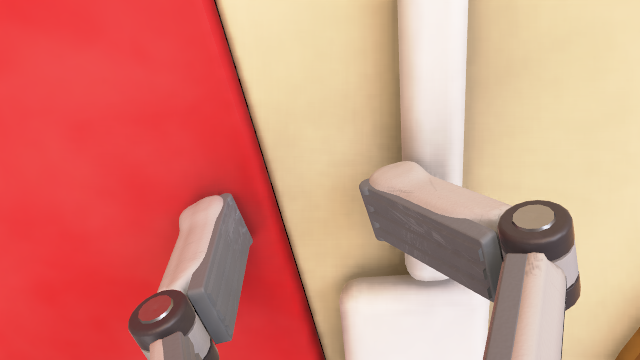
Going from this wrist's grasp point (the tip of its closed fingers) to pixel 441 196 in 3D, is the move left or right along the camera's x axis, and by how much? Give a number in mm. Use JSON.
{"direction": "right", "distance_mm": 21}

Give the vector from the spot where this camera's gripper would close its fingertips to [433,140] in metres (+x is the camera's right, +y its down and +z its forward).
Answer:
(0.023, -0.019, -0.004)

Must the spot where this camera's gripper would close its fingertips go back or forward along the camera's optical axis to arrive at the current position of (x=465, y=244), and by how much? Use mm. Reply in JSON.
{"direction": "back", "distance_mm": 29}

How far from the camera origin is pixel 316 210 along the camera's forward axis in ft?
0.48

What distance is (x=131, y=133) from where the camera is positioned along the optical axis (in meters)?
0.13

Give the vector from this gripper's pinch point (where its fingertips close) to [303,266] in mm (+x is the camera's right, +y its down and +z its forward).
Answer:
(-6, 14, 28)

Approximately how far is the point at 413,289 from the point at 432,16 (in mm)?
70

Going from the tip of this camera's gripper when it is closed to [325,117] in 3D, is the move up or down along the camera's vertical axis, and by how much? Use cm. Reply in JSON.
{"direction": "up", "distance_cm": 2.5}

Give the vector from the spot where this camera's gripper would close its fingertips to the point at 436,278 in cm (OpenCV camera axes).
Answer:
(2.8, 1.5, 1.6)

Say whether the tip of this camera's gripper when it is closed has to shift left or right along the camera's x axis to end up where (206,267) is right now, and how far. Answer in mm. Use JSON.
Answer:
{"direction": "left", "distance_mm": 25}

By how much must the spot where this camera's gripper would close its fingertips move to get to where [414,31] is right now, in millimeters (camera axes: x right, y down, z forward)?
(17, -39, -15)

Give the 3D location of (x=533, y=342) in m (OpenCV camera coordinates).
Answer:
(0.029, 0.022, 0.077)

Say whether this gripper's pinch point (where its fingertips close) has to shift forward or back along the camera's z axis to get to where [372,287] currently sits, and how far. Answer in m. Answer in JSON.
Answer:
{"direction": "forward", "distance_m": 0.021}

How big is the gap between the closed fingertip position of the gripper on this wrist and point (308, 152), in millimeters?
20

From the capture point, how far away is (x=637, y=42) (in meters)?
0.12

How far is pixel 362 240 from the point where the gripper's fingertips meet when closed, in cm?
2.5

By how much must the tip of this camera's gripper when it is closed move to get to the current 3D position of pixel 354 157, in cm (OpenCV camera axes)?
(0.6, -1.5, 1.0)

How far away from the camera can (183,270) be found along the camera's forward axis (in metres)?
0.12
